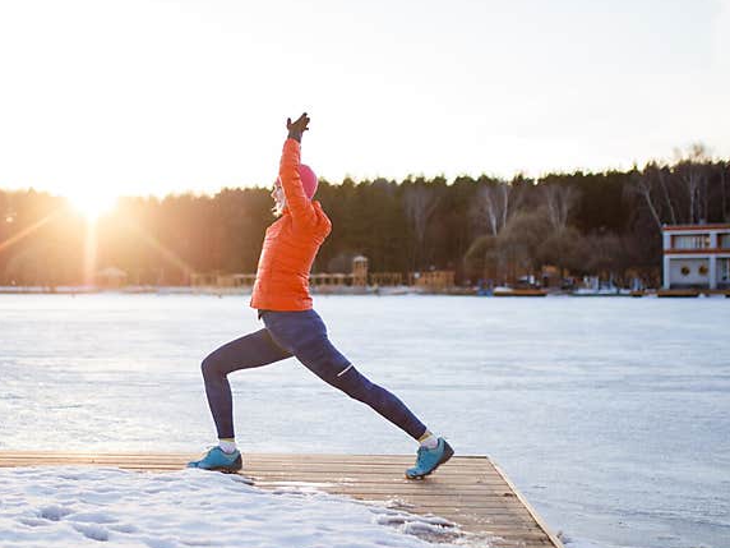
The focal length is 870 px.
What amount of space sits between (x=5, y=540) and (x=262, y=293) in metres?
1.54

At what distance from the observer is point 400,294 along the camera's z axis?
62.1 meters

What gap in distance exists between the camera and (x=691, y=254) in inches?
2250

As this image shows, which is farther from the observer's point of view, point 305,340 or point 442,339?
point 442,339

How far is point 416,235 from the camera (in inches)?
3088

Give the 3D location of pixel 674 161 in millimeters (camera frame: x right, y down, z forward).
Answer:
(22687, -8211, 66722)

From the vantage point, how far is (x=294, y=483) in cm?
396

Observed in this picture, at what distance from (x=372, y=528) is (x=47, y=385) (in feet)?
24.7

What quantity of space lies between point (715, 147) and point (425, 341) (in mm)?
56604

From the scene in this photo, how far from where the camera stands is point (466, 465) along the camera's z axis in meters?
4.50

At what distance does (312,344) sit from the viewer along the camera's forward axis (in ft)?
12.8

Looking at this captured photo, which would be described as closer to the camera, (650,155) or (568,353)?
(568,353)

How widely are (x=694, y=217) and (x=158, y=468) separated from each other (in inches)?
2567

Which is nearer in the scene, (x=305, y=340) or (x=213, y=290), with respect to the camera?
(x=305, y=340)

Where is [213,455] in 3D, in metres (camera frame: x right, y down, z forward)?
(-0.73, 0.87, 4.12)

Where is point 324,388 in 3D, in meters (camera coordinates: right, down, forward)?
(-0.46, 1.31, 9.88)

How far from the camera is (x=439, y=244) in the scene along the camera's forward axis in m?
78.9

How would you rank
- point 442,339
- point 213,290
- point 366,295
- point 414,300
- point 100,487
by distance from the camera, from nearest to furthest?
point 100,487 → point 442,339 → point 414,300 → point 366,295 → point 213,290

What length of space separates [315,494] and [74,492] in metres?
1.03

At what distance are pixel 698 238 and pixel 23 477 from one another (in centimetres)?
5833

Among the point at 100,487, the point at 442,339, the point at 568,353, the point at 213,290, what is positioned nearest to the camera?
the point at 100,487

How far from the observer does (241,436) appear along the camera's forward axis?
6.84 metres

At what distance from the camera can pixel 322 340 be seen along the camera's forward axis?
3924 mm
